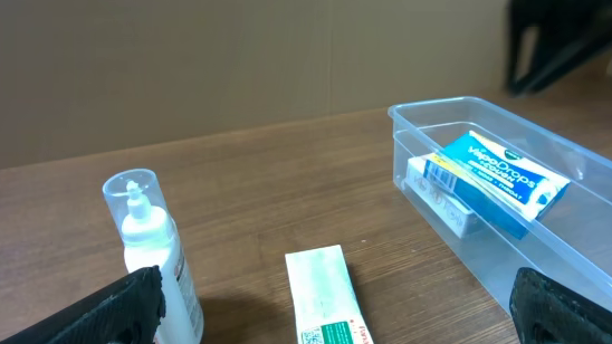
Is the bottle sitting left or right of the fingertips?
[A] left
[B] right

A

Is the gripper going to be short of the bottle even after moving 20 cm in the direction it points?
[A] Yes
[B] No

B

